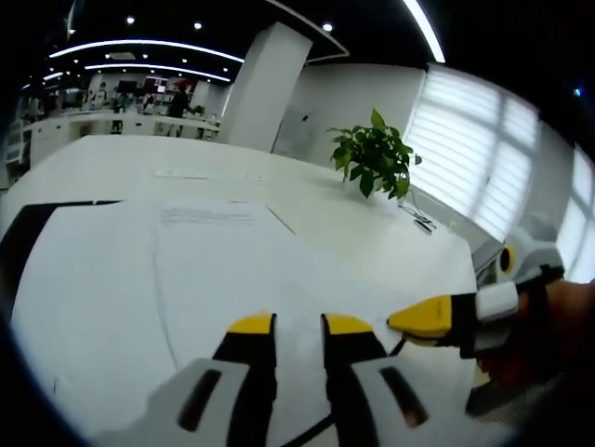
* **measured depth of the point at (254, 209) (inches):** 12
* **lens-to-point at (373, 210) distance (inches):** 26
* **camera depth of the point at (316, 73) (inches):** 121
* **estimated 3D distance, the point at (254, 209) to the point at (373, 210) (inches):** 19
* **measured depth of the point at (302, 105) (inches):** 130
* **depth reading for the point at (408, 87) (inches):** 74
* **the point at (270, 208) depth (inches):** 14
